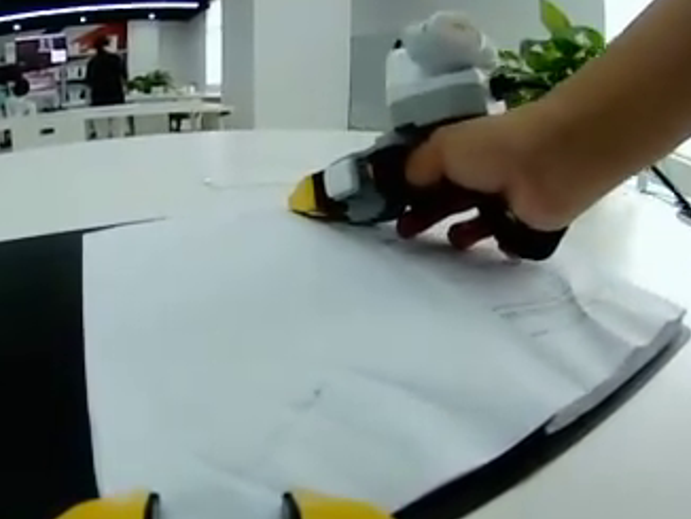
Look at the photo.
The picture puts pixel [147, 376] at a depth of 160 mm.
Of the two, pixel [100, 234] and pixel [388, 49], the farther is pixel [388, 49].
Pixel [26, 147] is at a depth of 1750 mm.
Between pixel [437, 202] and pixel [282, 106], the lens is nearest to pixel [437, 202].
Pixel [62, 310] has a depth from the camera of 199 mm.
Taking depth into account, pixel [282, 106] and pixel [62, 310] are 2807 mm apart.
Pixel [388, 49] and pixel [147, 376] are 3609 mm apart.
